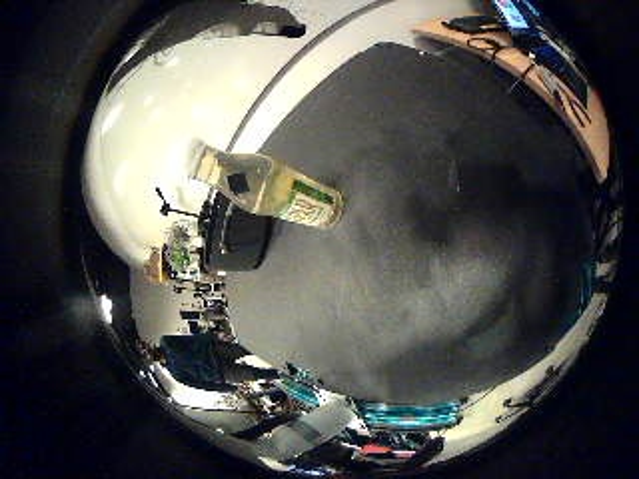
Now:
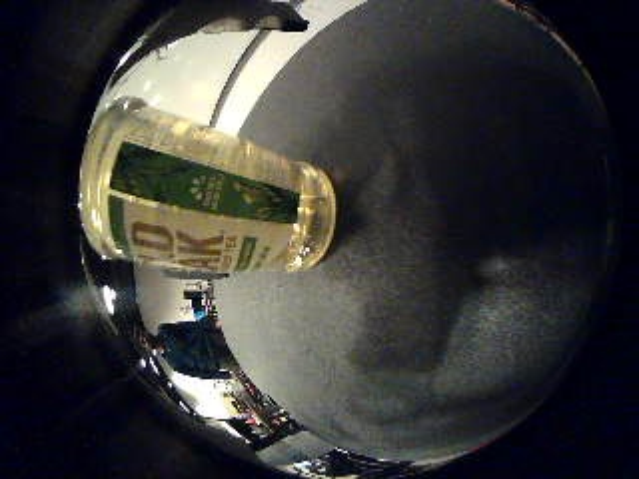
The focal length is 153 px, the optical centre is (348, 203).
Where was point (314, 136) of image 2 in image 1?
[328, 175]
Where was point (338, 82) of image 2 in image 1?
[338, 147]
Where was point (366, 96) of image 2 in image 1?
[350, 159]
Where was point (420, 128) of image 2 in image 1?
[368, 175]
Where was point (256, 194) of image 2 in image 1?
[322, 196]
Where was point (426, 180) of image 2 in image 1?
[368, 191]
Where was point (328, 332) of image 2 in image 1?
[340, 253]
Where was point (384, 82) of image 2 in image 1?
[358, 153]
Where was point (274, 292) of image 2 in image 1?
[309, 251]
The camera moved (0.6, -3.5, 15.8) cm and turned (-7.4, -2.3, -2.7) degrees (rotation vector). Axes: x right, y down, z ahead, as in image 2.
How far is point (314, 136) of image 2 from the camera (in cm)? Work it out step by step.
Match in image 1: (328, 175)
Lens distortion: small
With the camera's turn undone = (328, 175) rotated by (7.4, 2.3, 2.7) degrees = (336, 153)
Shift in x = 336 − 314 = 22 px
Pixels from centre = 336 − 348 = -12 px
Depth = (focal length × move right − pixels from centre × move ahead) ÷ shift = (153 × 0.6 − (-12) × 15.8) ÷ 22 = (91.8 − (-189.6)) ÷ 22 = 281.4 ÷ 22 = 12.8 cm
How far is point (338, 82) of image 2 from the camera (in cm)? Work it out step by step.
Match in image 1: (338, 147)
Lens distortion: too large to triangulate
Estimated depth ≈ 12.4 cm
